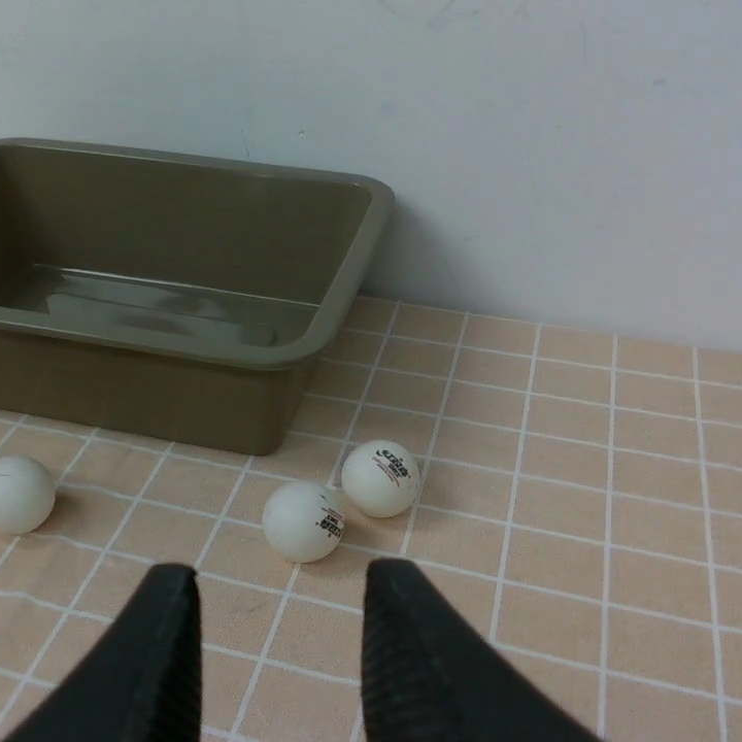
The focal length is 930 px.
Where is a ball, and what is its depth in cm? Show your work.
Location: (14, 482)
Edge pixels: (13, 456), (13, 534)
Span in pixels = 534 − 456 = 78 px
Actual span ≈ 4.0 cm
Depth = focal length × actual span ÷ span in pixels = 930 × 4.0 ÷ 78 = 47.7 cm
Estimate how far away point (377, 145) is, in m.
0.616
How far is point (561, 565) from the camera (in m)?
0.461
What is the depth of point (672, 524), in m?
0.482
